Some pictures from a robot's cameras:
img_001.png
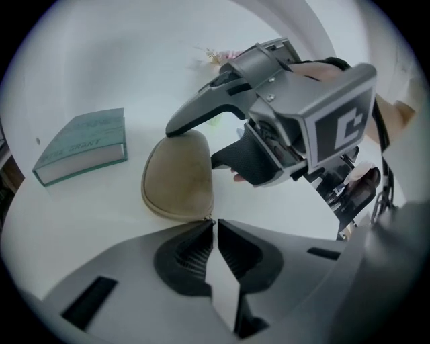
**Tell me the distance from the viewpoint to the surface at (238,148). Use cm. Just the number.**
15

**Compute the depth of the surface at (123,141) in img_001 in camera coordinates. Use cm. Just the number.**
17

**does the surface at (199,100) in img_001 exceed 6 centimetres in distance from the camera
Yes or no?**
Yes.

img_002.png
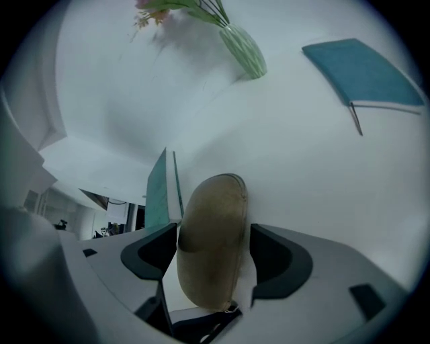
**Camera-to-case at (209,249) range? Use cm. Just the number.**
8

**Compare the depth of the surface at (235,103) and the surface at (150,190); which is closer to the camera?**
surface at (235,103)

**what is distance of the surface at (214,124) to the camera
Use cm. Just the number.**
22

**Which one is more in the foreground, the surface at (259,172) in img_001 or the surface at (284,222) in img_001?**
surface at (259,172) in img_001

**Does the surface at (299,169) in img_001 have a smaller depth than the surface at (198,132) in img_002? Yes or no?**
Yes.

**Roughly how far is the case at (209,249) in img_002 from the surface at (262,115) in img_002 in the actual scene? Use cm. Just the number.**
19

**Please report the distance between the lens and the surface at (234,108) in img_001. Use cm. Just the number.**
10

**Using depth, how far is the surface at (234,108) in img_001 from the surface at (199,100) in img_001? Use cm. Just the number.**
4

